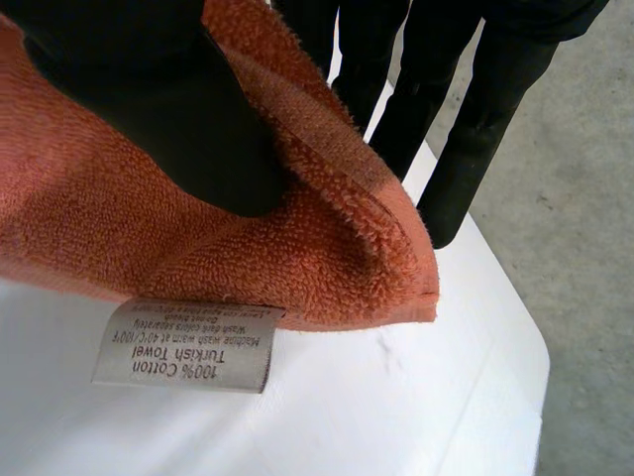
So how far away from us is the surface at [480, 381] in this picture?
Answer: Approximately 17.6in
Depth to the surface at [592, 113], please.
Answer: Approximately 20.7in
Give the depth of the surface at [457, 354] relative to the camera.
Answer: Approximately 17.2in
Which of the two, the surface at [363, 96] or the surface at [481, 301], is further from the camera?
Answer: The surface at [481, 301]
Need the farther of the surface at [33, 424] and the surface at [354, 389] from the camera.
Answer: The surface at [354, 389]
